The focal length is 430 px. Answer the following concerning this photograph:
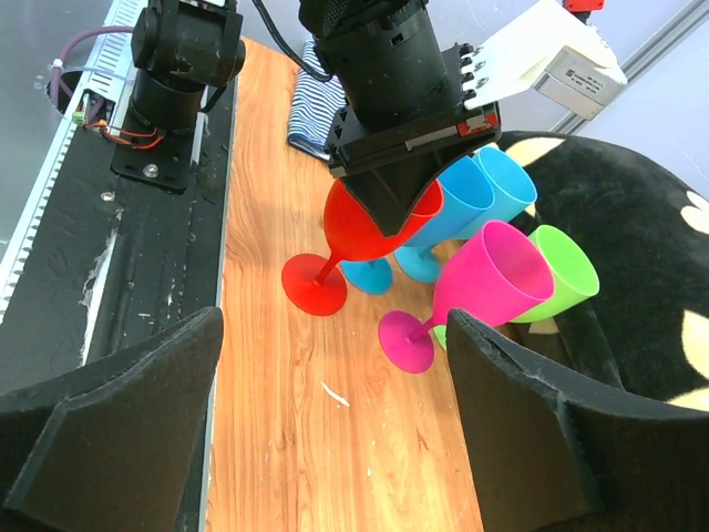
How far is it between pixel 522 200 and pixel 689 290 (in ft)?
0.601

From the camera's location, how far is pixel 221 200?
0.459 meters

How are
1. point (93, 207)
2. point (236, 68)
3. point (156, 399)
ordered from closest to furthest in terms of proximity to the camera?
point (156, 399)
point (93, 207)
point (236, 68)

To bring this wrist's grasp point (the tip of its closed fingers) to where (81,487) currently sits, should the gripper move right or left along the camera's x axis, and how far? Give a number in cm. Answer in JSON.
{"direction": "left", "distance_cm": 3.9}

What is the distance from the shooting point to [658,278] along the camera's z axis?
0.437 meters

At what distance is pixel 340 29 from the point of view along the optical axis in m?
0.207

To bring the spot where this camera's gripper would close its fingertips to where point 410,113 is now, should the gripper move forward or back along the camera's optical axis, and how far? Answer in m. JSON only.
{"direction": "forward", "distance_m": 0.082}

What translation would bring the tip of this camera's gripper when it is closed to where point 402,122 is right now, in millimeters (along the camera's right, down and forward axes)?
(34, -95, 81)

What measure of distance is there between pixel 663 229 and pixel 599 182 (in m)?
0.091

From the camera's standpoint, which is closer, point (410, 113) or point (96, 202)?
point (410, 113)

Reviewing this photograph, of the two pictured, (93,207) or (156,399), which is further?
(93,207)

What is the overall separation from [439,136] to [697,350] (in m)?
0.345

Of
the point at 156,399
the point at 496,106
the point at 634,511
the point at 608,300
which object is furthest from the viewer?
the point at 608,300

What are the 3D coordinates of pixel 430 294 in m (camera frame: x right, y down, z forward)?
(0.101, 0.039, 0.549)

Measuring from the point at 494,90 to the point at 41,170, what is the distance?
37.3cm

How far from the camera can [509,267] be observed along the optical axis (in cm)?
41.5

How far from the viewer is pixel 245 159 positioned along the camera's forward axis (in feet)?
1.678

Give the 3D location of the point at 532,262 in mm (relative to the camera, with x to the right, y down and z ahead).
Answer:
(169, -1, 401)

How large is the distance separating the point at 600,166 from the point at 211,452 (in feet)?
1.756

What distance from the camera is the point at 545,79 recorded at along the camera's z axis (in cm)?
20.7

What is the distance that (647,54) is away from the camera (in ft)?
2.628

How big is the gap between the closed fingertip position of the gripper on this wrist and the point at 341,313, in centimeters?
30.8

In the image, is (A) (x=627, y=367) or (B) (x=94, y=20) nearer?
(A) (x=627, y=367)

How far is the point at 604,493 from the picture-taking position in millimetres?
61

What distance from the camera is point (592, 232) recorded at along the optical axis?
0.493m

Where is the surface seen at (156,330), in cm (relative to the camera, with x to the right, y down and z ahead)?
(-15.7, 5.4, 34.6)

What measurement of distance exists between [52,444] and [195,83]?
1.378ft
